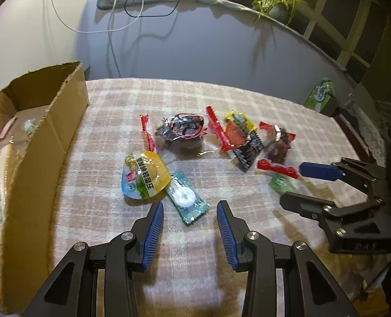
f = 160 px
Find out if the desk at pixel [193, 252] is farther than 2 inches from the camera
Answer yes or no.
yes

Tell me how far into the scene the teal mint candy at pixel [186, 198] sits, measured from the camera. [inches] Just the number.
5.1

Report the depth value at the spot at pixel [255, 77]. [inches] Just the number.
25.2

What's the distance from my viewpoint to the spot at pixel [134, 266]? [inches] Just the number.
2.3

